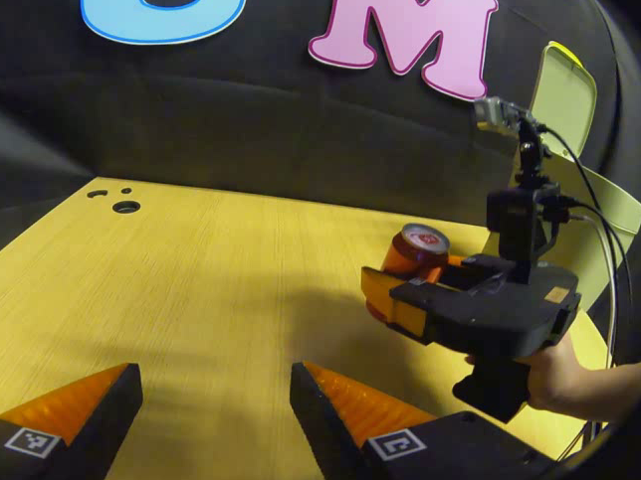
lens-to-spot at (86, 93) distance: 16 in
depth reading for the spot at (458, 379): 14 in
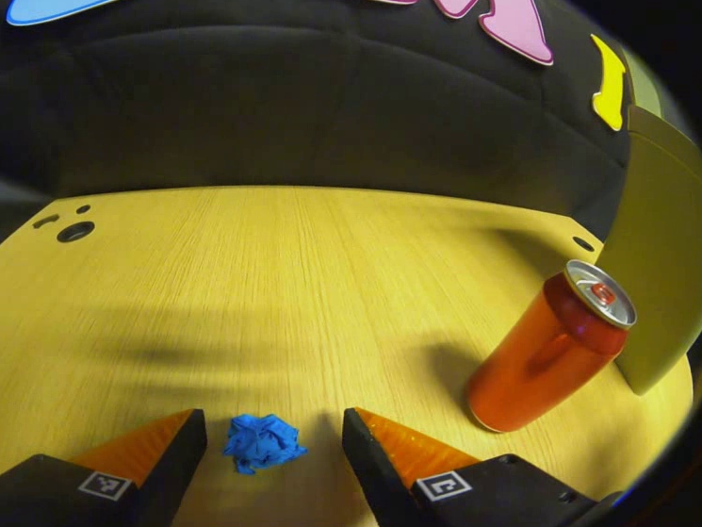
lens-to-counter located at (269, 292) distance: 9 in
depth reading for the spot at (466, 359): 9 in
